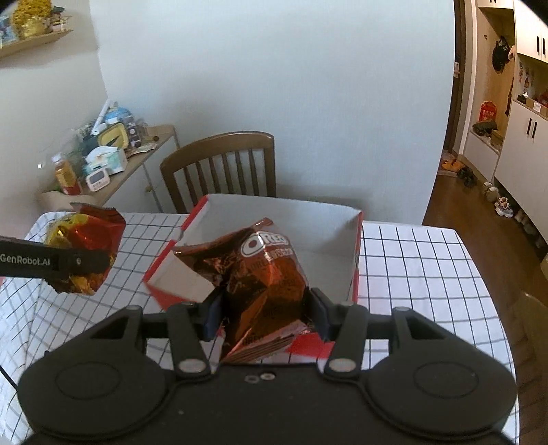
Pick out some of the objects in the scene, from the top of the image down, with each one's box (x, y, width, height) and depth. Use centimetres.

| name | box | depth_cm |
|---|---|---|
| brown wooden chair | [160, 131, 116, 83] | 93.8 |
| white cabinet | [144, 137, 33, 76] | 92.9 |
| amber plastic bottle | [52, 153, 30, 42] | 61.1 |
| white cabinet | [104, 166, 57, 47] | 83.5 |
| shoe | [457, 166, 16, 13] | 193.2 |
| white digital clock | [86, 168, 24, 24] | 70.6 |
| shoe | [464, 174, 13, 14] | 186.1 |
| white and red box | [144, 194, 219, 116] | 44.2 |

